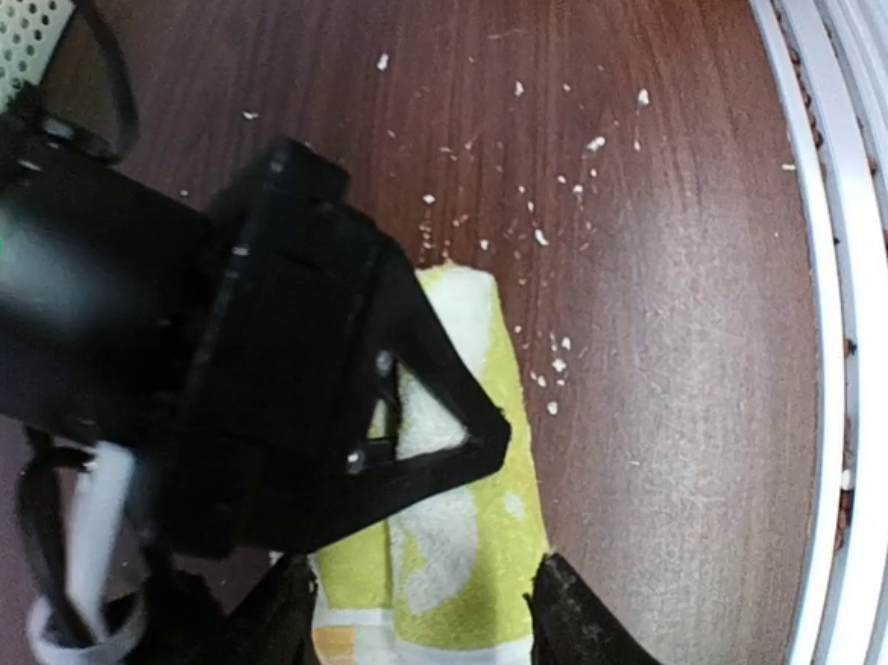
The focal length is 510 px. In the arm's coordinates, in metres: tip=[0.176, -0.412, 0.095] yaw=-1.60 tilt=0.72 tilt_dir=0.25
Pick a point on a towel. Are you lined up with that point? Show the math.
Towel: at (427, 588)
Where the gripper would land if it went straight down: (454, 545)
Error right in the picture ~ -0.008 m
Error up in the picture ~ -0.013 m
Picture right, in the arm's axes = (cos(yaw), sin(yaw)) = (cos(-1.60), sin(-1.60)) = (-0.029, -1.000)
Picture up, in the arm's axes = (-sin(yaw), cos(yaw)) = (1.000, -0.029)
Move = error right * picture right + error up * picture up = -0.008 * (-0.029, -1.000) + (-0.013) * (1.000, -0.029) = (-0.013, 0.008) m
New position = tip + move = (0.176, -0.412) + (-0.013, 0.008) = (0.163, -0.404) m
Length of the move = sqrt((-0.013)**2 + 0.008**2) = 0.015 m
Lined up (within 0.02 m)? 0.015 < 0.02, so yes
